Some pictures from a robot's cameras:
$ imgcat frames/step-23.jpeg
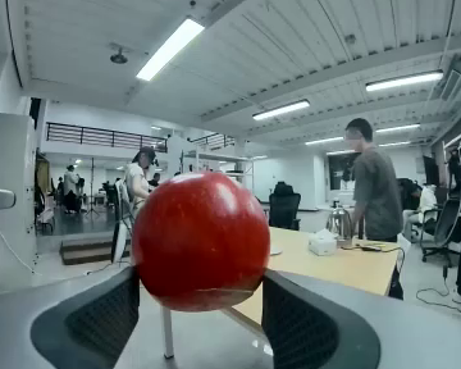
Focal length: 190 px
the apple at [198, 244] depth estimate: 0.07 meters
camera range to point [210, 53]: 2.26 meters
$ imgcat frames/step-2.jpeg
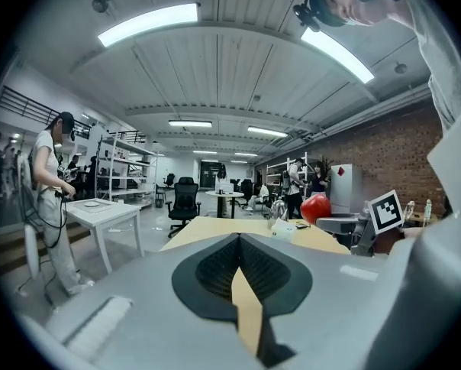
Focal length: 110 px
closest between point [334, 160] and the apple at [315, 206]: the apple at [315, 206]
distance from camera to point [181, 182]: 2.31 meters
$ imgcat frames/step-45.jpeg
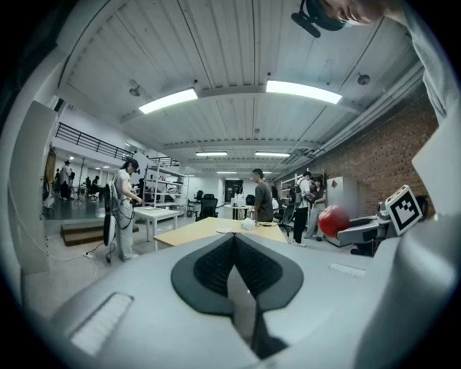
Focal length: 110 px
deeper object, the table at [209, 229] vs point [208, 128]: point [208, 128]
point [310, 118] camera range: 1.99 meters
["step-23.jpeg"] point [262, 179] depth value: 6.34 meters
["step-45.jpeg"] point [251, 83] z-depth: 1.37 meters
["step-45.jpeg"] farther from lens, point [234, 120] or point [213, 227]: point [234, 120]
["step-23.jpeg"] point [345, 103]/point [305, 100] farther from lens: point [345, 103]
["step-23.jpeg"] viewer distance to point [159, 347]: 1.08 meters
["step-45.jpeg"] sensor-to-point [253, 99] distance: 1.73 meters
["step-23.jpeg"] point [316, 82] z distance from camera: 2.75 meters
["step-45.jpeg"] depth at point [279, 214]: 3.57 meters
